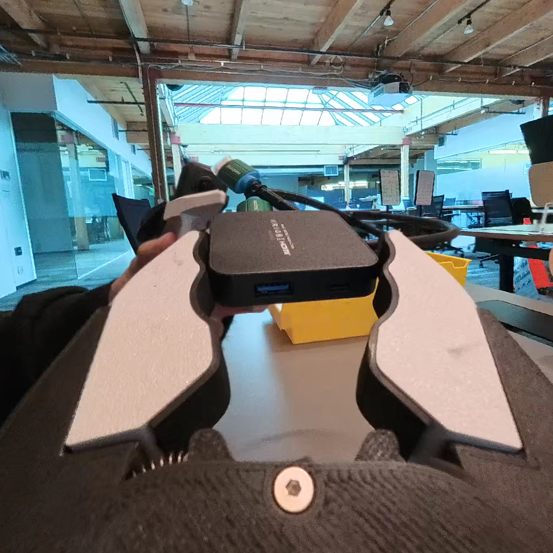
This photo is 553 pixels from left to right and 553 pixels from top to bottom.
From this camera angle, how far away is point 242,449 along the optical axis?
281mm

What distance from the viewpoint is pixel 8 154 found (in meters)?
4.550

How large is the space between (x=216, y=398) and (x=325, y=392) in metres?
0.299

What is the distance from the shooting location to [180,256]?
0.363 ft

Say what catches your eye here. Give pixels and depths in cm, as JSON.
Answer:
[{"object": "worktop", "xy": [283, 397], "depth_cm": 35.0}, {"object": "flat black switch", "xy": [283, 244], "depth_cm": 12.5}, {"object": "yellow bin", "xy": [322, 323], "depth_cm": 47.3}]

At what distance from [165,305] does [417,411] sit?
0.065 meters

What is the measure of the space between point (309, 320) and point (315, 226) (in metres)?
0.343

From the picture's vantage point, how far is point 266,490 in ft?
0.171

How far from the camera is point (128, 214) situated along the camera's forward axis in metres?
1.277

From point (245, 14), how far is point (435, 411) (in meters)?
4.788

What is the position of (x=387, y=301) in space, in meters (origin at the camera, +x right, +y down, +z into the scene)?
(0.033, 0.007, 0.097)

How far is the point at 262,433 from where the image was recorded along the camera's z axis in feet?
0.978

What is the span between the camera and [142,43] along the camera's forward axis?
444.1 centimetres

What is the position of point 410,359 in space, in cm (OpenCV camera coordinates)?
(3.0, 1.8, 7.5)

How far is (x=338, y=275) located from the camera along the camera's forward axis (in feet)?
0.376

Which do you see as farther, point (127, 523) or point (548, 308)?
point (548, 308)

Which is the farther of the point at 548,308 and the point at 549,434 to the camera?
the point at 548,308
